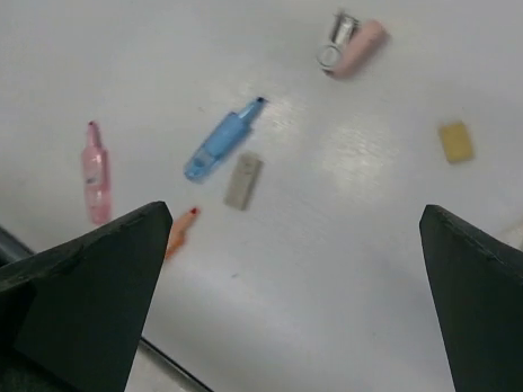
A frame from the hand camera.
the small tan eraser @ 455,141–the orange pen @ 185,220 distance - 27.8 cm
length (the small tan eraser @ 455,141) - 3.5 cm
farther one between the small tan eraser @ 455,141 and the pink pen @ 95,158 - the pink pen
